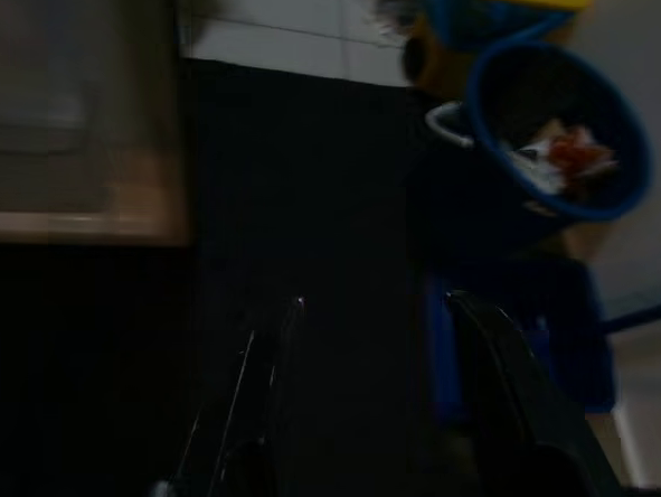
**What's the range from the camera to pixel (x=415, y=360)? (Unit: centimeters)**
82.6 centimeters

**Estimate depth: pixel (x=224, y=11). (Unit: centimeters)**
101.1 centimeters

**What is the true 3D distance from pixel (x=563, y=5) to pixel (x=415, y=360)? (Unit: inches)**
28.2 inches

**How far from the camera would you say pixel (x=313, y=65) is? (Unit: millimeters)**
1020 millimeters

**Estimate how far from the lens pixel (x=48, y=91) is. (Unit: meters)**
0.394 meters

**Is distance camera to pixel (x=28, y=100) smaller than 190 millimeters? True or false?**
False

